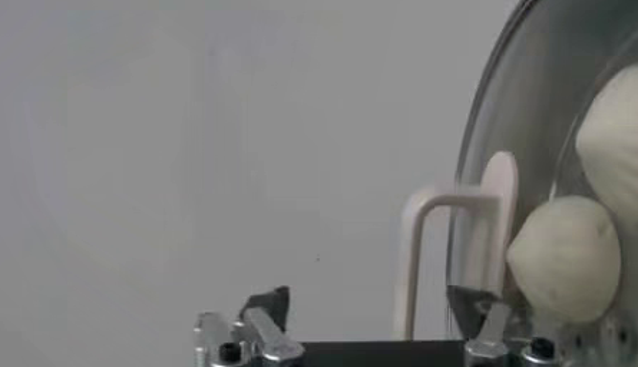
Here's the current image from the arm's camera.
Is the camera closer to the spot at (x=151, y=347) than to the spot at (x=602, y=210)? Nope
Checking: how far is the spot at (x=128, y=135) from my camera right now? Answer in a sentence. I'd say 21.7in.
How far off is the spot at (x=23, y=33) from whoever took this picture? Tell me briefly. 21.3in, roughly.
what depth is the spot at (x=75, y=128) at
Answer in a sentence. The depth is 21.8in.
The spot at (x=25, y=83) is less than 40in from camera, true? Yep
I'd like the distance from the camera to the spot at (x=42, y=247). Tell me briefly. Roughly 22.5in from the viewpoint.
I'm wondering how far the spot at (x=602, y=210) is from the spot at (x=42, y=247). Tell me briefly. Somewhere around 22.9in.
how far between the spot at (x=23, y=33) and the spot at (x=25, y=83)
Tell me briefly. Around 2.2in.
